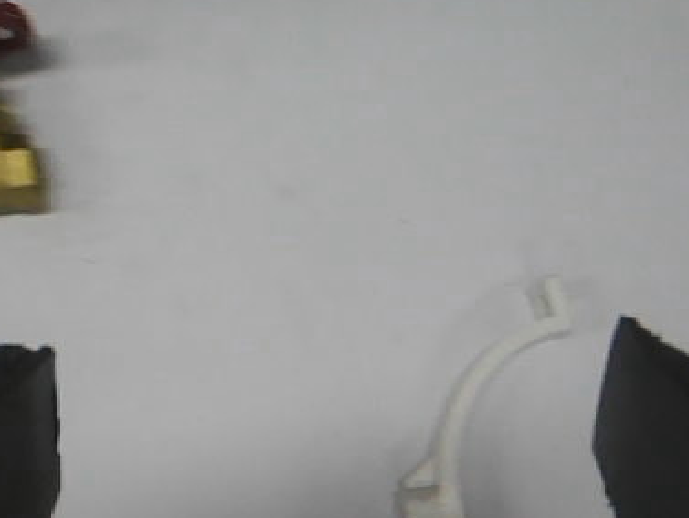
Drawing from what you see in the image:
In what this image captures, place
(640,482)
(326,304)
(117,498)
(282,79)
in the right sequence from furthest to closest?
1. (282,79)
2. (326,304)
3. (117,498)
4. (640,482)

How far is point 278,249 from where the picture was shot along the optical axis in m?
0.342

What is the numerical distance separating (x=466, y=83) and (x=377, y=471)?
161 millimetres

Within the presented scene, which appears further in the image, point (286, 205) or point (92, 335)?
point (286, 205)

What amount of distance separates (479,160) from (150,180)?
0.132 metres

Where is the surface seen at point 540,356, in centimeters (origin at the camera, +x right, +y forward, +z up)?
(7.4, 34.3, -3.6)

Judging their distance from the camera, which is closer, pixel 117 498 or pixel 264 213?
pixel 117 498

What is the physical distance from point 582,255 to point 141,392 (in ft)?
0.578

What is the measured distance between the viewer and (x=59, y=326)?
32.4 centimetres

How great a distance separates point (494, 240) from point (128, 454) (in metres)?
0.158

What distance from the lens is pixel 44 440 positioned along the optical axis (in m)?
0.109

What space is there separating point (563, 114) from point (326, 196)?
0.108 m

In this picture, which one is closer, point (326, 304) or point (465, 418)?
point (465, 418)

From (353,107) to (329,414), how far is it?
12.3cm

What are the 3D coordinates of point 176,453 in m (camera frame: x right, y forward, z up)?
(-0.058, 0.317, -0.067)

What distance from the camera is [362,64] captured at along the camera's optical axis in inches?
14.53

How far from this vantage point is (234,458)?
1.045ft

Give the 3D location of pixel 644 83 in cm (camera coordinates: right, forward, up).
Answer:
(12.7, 37.9, 7.5)

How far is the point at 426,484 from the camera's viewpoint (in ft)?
1.026

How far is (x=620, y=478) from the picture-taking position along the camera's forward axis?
0.113 m

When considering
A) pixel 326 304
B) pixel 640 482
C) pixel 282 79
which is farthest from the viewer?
pixel 282 79

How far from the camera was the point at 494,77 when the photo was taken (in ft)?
1.229

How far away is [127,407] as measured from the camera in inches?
12.56
